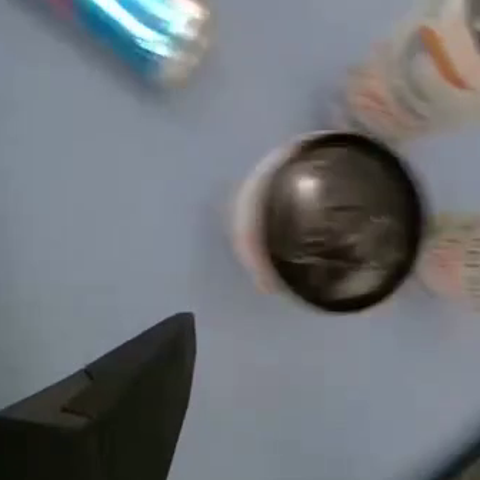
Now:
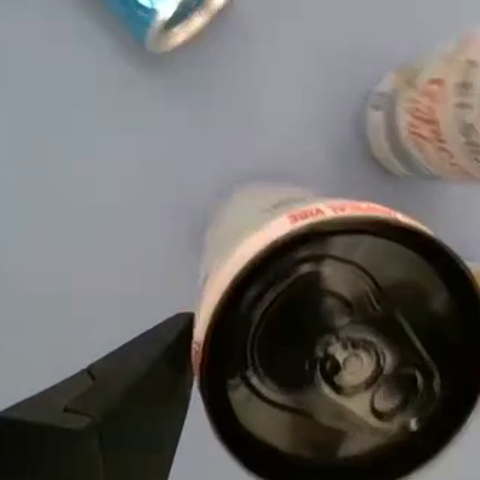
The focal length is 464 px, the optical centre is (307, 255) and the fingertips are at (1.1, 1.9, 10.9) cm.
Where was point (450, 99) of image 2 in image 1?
[383, 74]
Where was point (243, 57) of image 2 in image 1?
[228, 81]
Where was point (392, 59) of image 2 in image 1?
[339, 63]
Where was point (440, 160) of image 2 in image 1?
[389, 123]
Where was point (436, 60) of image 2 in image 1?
[371, 53]
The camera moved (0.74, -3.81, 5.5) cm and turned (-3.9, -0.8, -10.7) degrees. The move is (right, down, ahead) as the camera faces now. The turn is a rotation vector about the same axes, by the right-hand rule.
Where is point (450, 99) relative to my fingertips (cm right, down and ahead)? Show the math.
Match in image 1: (383, 74)
Lens distortion: small
Without the rotation = (383, 74) rotated by (3.9, 0.8, 10.7) degrees = (428, 55)
Shift in y = 55 - 99 = -44 px
Pixels from centre = 55 - 255 = -200 px
Depth = (focal length * move down - pixels from centre * move ahead) / shift = (464 * (-3.81) - (-200) * 5.5) / (-44) = (-1767.84 - (-1100)) / (-44) = -667.84 / (-44) = 15.2 cm
Right of the camera = (x - centre x) * depth / focal length = (450 - 307) * 15.2 / 464 = 4.7 cm
Down from the camera = (y - centre y) * depth / focal length = (99 - 255) * 15.2 / 464 = -5.1 cm
From the fingertips = (right, down, depth) - fingertips = (4.7, -5.1, 15.2) - (1.1, 1.9, 10.9) = (3.6, -7.0, 4.3) cm
Would closing now pinch that exact spot? no
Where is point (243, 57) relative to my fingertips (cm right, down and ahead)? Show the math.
Match in image 1: (228, 81)
Lens distortion: small
Without the rotation = (228, 81) rotated by (3.9, 0.8, 10.7) degrees = (270, 33)
Shift in x = 270 - 243 = 27 px
Pixels from centre = 270 - 307 = -37 px
Depth = (focal length * move right - pixels from centre * move ahead) / shift = (464 * 0.74 - (-37) * 5.5) / 27 = (343.36 - (-203.5)) / 27 = 546.86 / 27 = 20.3 cm
Right of the camera = (x - centre x) * depth / focal length = (243 - 307) * 20.3 / 464 = -2.8 cm
Down from the camera = (y - centre y) * depth / focal length = (57 - 255) * 20.3 / 464 = -8.7 cm
From the fingertips = (right, down, depth) - fingertips = (-2.8, -8.7, 20.3) - (1.1, 1.9, 10.9) = (-3.9, -10.6, 9.4) cm
Would closing now pinch that exact spot? no
